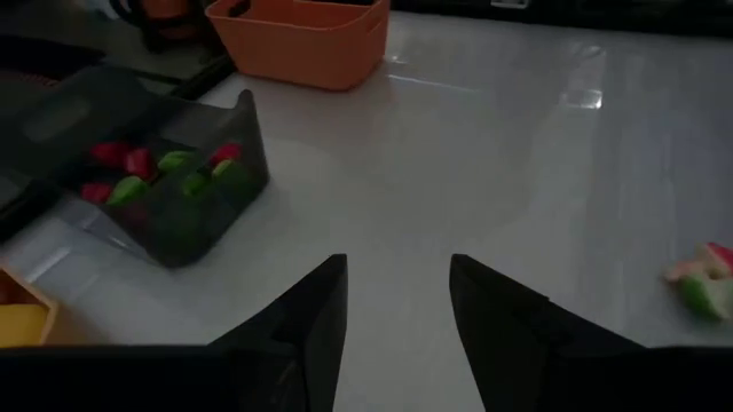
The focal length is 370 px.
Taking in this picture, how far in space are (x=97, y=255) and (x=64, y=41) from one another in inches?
140.24

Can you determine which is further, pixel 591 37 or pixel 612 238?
pixel 591 37

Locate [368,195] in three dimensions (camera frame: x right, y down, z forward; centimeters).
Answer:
(-0.1, -1.3, 33.4)

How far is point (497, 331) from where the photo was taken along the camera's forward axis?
7.7 centimetres

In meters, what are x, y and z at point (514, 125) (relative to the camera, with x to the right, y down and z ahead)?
(0.149, -0.086, 0.378)

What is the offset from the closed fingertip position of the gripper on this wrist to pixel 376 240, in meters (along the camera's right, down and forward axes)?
(-0.004, 0.006, 0.190)

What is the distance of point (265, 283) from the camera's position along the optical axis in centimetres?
28.1

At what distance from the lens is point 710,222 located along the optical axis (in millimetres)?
274

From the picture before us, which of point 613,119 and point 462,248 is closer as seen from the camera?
point 462,248

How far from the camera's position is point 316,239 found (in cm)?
30.5

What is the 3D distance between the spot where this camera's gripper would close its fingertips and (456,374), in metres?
0.148

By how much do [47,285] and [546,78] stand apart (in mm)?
529

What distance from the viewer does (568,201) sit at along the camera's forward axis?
0.305 metres

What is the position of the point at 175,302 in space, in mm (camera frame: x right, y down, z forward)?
(-145, 70, 276)

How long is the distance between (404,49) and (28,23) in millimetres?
4163

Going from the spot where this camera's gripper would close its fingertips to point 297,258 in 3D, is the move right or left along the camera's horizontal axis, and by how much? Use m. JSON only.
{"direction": "left", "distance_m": 0.067}

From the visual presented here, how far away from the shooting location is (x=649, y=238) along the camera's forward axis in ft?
0.894

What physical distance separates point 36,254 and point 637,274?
1.572 ft

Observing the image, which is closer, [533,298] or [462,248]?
[533,298]

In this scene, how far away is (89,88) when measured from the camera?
13.60 inches

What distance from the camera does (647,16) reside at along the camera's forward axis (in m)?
0.467

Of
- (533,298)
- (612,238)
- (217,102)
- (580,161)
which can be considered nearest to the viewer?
(533,298)

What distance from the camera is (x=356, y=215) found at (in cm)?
31.9

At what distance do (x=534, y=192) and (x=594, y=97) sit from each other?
6.52 inches

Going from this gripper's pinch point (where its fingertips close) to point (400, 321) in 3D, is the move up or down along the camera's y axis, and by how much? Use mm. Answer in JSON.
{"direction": "down", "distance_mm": 57}

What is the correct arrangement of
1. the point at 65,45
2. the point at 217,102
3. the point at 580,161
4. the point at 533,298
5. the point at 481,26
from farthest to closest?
the point at 65,45 → the point at 481,26 → the point at 217,102 → the point at 580,161 → the point at 533,298

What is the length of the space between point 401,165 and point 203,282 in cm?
19.9
